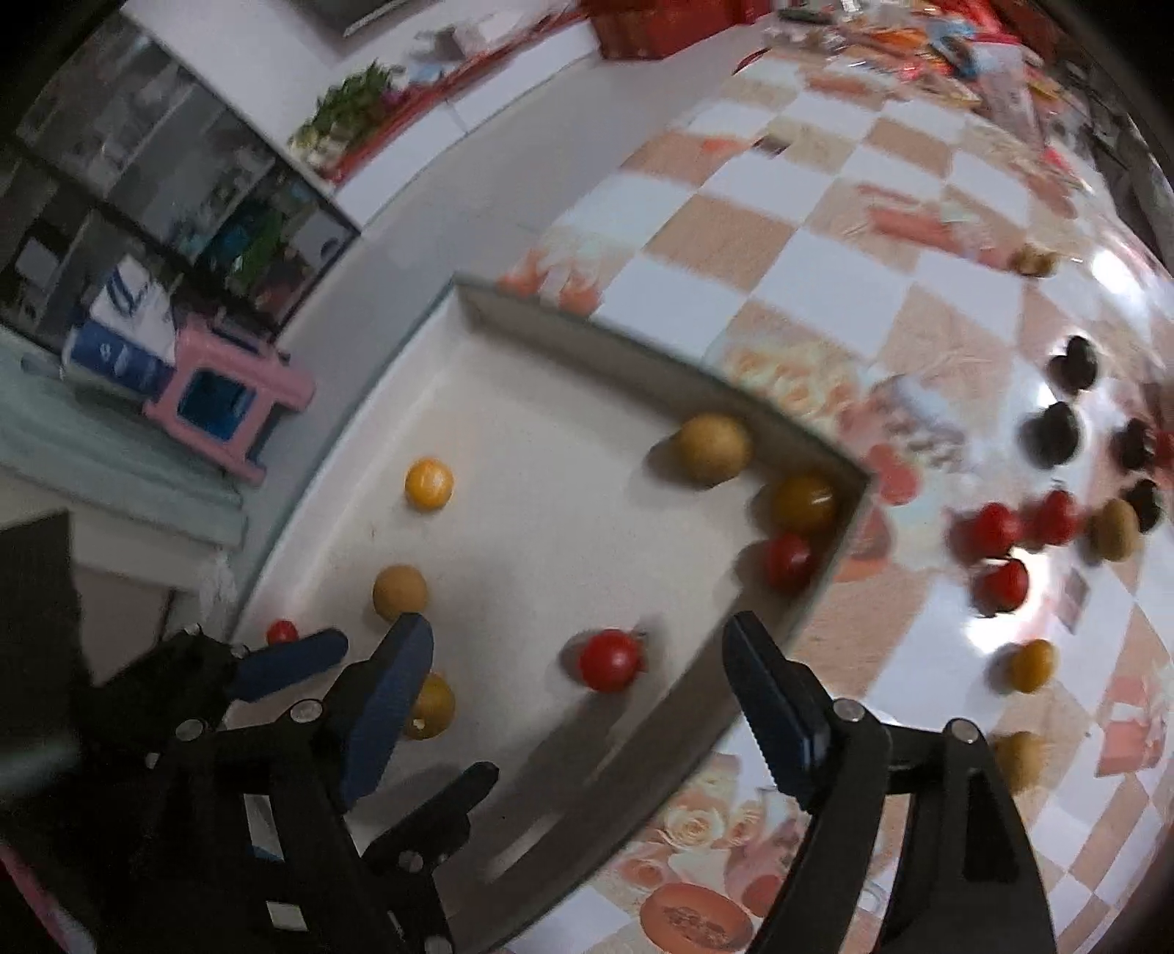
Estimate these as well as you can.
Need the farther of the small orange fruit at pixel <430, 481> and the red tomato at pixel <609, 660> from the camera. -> The small orange fruit.
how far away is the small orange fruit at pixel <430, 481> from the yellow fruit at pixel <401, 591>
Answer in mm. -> 48 mm.
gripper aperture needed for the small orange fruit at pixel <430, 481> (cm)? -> 2.1 cm.
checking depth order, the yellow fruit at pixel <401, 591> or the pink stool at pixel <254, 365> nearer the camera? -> The yellow fruit.
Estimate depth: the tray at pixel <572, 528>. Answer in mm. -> 181 mm.
